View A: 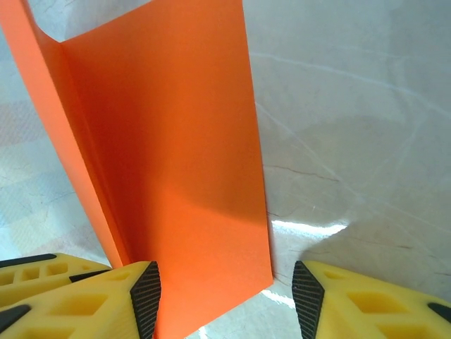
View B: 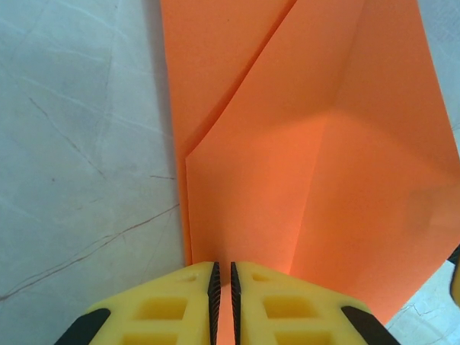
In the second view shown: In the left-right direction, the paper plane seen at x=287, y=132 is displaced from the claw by 2 cm to the right.
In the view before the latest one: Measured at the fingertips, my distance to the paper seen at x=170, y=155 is 5 cm.
